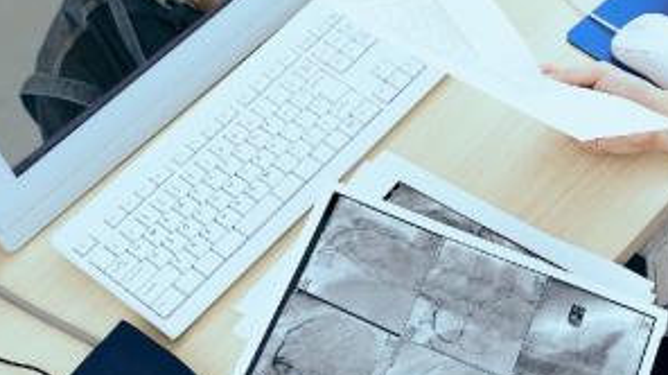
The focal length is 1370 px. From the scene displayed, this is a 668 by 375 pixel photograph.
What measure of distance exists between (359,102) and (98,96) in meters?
0.25

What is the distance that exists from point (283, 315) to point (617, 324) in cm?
29

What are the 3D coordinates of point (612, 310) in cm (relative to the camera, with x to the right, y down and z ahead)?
(24, 11, 117)

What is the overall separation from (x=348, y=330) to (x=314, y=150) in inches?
8.7

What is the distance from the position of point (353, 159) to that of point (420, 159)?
66mm

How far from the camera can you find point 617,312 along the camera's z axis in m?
1.17

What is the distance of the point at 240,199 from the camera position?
1312 mm

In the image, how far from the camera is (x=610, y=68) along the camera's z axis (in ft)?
4.43

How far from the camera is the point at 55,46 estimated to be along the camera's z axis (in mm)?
1265

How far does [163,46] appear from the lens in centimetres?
135

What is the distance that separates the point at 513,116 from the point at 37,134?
18.0 inches

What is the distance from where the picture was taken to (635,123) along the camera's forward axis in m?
1.22

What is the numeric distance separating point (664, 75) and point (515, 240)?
25cm

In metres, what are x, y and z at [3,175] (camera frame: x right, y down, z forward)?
(-0.30, -0.01, 1.28)

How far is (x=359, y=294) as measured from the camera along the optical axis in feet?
3.94

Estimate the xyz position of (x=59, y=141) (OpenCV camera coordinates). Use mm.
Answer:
(-255, -44, 1307)

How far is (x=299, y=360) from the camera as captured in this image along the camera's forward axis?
118cm

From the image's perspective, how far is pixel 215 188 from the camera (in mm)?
1321
